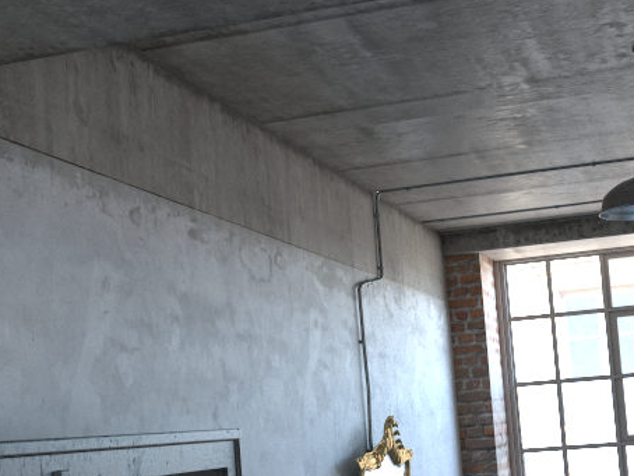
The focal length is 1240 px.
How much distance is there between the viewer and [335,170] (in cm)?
782

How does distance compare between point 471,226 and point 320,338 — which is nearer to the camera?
point 320,338

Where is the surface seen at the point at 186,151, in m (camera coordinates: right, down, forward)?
(-0.58, -0.38, 5.59)

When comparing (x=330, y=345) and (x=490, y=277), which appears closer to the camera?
(x=330, y=345)

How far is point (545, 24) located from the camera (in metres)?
5.26

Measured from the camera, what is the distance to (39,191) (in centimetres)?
433

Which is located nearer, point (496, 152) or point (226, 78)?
point (226, 78)

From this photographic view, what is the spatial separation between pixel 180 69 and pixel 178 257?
2.77 ft

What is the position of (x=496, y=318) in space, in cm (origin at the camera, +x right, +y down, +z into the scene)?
(162, 73, 1112)

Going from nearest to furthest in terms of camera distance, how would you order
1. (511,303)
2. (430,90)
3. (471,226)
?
(430,90)
(471,226)
(511,303)

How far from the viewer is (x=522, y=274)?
11.3m

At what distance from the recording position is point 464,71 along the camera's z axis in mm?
5873

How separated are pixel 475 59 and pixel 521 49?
8.7 inches

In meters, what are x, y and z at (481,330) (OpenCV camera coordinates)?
(1.41, 0.79, 10.54)

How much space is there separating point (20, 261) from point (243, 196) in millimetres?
2175

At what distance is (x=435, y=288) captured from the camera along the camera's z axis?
10.2 m

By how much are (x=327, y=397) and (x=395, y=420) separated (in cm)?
153

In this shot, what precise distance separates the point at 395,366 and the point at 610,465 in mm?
3156

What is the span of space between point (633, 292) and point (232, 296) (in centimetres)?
599

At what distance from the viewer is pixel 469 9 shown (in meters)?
5.00

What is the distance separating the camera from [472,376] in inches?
414

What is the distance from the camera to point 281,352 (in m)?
6.46

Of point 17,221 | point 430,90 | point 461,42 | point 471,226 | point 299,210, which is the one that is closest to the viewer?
point 17,221
